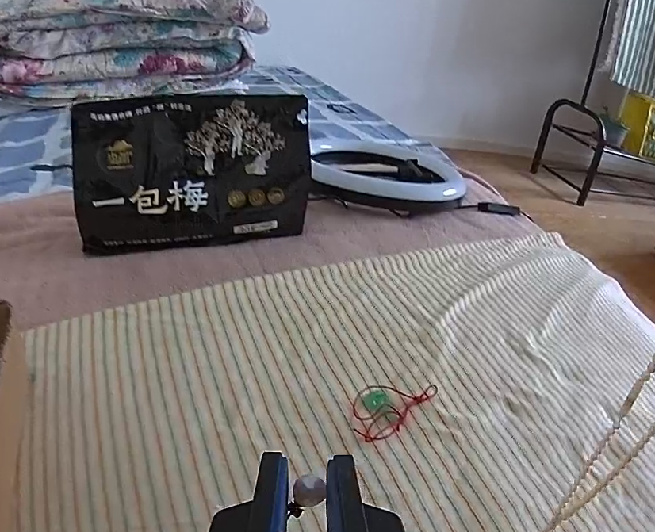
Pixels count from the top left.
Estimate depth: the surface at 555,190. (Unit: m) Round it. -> 1.93 m
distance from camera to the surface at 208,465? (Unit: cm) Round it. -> 27 cm
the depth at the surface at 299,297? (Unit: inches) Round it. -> 17 in
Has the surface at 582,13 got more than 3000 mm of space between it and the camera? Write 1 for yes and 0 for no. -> 0
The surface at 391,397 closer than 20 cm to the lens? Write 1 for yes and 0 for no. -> 0
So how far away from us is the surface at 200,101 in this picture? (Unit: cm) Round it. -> 44 cm
